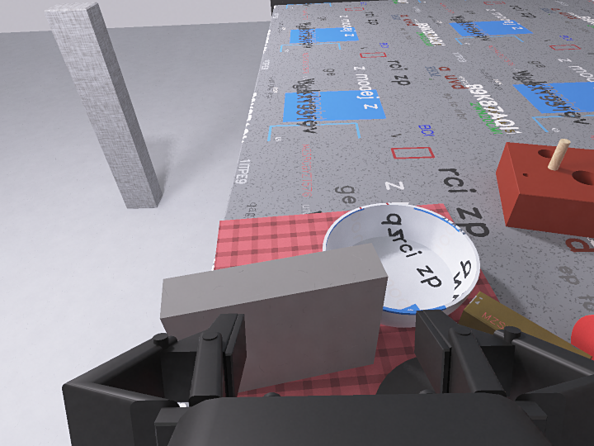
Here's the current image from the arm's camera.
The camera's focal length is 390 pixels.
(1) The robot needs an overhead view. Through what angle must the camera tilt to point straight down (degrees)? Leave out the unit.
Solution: 49
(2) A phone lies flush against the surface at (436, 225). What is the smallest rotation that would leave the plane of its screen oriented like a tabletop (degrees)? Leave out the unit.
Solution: 80
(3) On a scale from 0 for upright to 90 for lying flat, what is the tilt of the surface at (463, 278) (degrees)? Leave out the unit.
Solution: 23
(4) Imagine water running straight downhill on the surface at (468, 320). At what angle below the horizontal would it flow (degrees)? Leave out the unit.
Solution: 90
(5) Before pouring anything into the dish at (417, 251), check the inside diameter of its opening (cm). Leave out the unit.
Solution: 11.4
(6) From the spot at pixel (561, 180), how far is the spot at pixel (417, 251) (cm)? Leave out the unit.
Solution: 15.0
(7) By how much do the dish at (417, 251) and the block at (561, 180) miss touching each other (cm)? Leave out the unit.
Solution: 7.3
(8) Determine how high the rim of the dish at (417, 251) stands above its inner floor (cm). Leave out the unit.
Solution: 3.0
